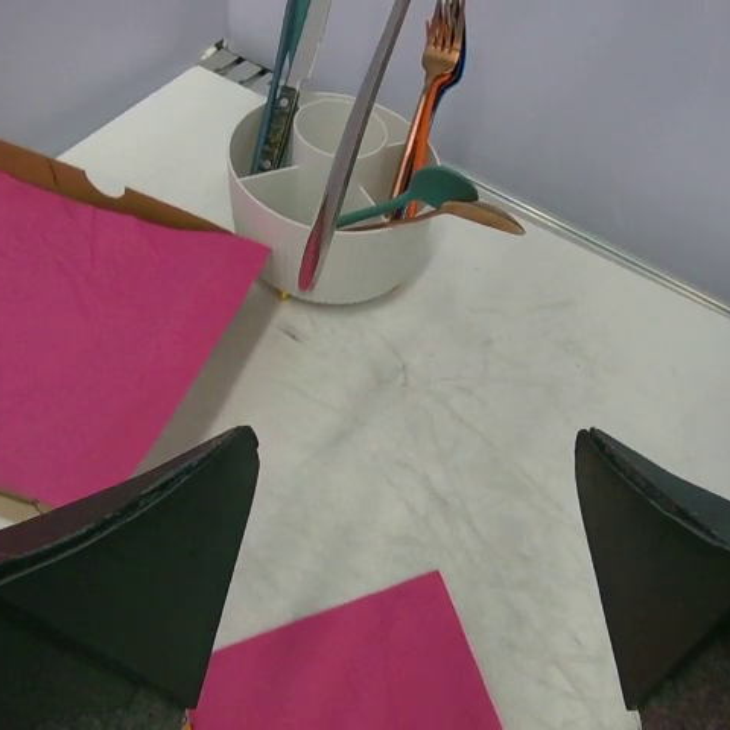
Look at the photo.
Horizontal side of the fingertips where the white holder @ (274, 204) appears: left
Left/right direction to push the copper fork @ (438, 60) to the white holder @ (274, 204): left.
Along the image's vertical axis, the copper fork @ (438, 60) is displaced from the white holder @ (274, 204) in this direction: up.
